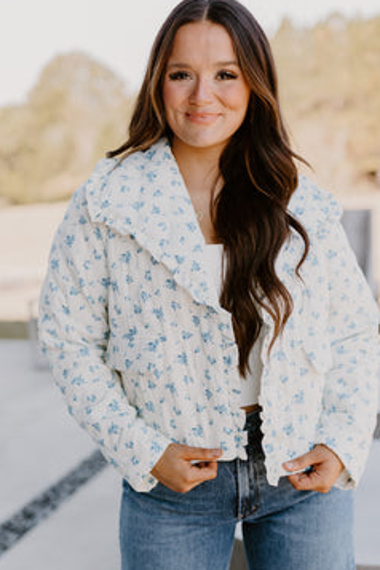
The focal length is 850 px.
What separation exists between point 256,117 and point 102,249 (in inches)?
11.6

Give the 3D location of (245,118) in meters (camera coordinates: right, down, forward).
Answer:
(0.08, -0.24, 1.25)

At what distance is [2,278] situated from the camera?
32.8ft

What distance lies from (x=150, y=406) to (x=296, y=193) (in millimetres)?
370

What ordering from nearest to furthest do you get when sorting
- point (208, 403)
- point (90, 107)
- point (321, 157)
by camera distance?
point (208, 403) < point (321, 157) < point (90, 107)

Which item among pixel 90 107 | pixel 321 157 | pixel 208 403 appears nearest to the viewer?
pixel 208 403

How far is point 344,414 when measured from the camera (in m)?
1.21

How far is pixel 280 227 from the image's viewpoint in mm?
1172

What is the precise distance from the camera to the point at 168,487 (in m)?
1.16

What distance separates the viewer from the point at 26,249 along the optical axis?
47.5ft

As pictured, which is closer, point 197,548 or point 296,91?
point 197,548

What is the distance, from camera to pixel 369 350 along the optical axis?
1249 mm

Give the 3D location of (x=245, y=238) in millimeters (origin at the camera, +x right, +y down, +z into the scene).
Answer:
(75, -62, 1160)

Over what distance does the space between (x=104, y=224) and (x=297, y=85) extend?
1233 inches

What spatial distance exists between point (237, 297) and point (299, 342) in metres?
0.12

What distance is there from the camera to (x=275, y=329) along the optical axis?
114 centimetres

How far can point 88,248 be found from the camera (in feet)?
3.83

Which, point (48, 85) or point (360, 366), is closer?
point (360, 366)

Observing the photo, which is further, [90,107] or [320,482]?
[90,107]

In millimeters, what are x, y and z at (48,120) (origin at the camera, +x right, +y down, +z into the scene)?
(-5909, -6845, 36138)

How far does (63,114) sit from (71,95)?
3.43 m

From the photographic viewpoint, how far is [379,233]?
11945 mm

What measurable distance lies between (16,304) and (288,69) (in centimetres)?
2449
